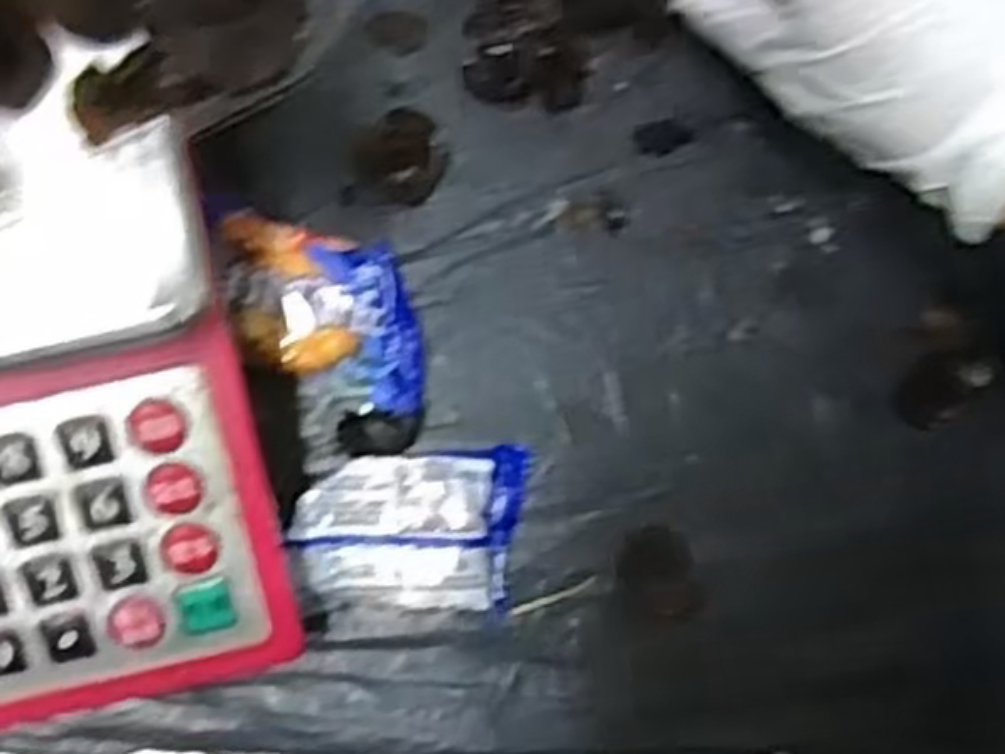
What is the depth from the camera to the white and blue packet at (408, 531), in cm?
37.1
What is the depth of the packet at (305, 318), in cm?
38.1
